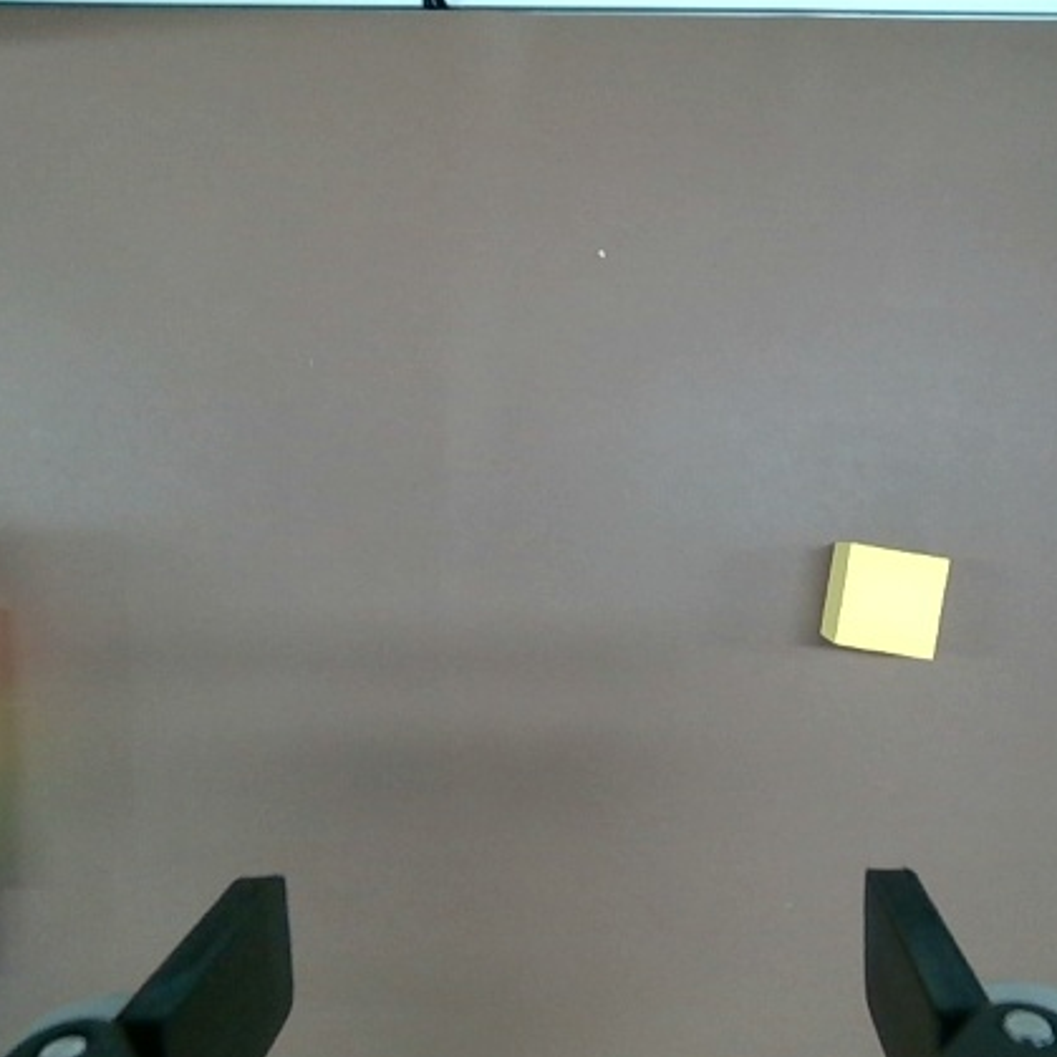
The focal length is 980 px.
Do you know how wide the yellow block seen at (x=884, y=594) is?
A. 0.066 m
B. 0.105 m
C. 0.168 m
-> A.
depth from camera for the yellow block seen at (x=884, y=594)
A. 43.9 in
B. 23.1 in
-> B.
